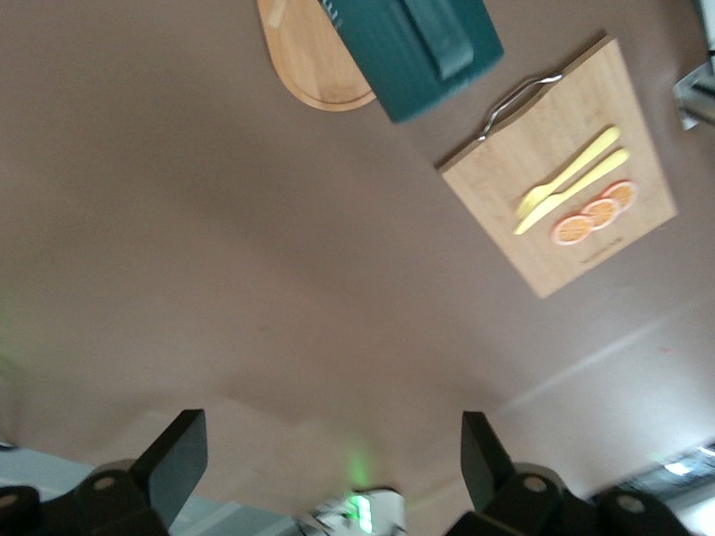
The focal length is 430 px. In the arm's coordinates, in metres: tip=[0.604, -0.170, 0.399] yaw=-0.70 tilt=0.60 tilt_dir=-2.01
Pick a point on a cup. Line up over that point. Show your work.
Cup: pixel (419, 50)
Where the gripper would land: (283, 107)
Error right in the picture: about 0.071 m
Error up in the picture: about 0.103 m
Picture right, in the arm's axes = (cos(yaw), sin(yaw)) = (cos(-0.70), sin(-0.70)) = (0.765, -0.644)
Picture up, in the arm's axes = (-sin(yaw), cos(yaw)) = (0.644, 0.765)
Move = error right * picture right + error up * picture up = 0.071 * (0.765, -0.644) + 0.103 * (0.644, 0.765) = (0.121, 0.033) m
Target = tip + move = (0.604, -0.170) + (0.121, 0.033) = (0.725, -0.137) m
Length of the move = sqrt(0.121^2 + 0.033^2) = 0.125 m
Lined up already (within 0.02 m)? 0.125 >= 0.02, so no
